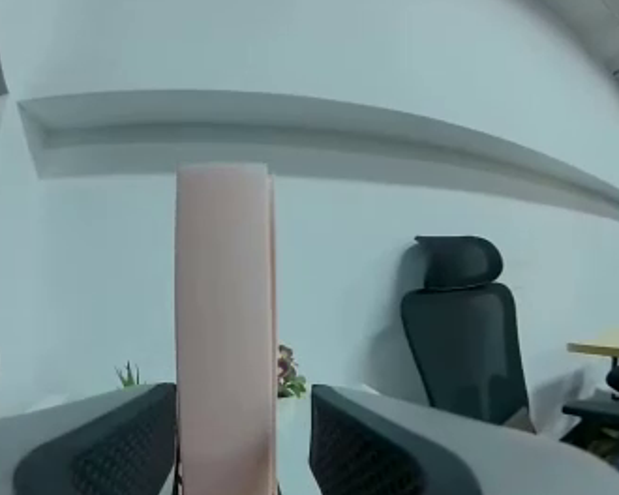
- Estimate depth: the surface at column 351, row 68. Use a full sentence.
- The scene depth at the surface at column 351, row 68 is 730 millimetres.
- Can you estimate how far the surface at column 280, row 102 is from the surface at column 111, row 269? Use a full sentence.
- A straight line from the surface at column 111, row 269 to the surface at column 280, row 102 would be 605 millimetres long.
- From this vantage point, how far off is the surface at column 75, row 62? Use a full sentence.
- As far as I can tell, the surface at column 75, row 62 is 464 millimetres from the camera.
